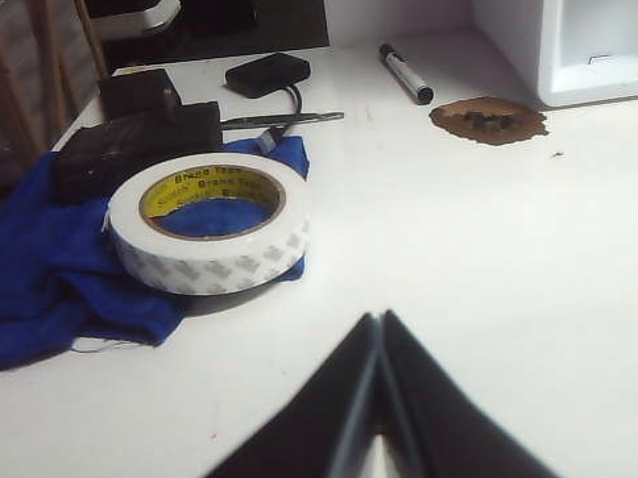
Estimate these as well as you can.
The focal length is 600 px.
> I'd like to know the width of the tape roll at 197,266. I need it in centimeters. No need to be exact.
approximately 10 cm
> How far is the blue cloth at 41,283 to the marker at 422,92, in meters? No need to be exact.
approximately 0.34 m
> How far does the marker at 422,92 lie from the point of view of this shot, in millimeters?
approximately 545 mm
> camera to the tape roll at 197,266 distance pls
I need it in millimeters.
approximately 304 mm
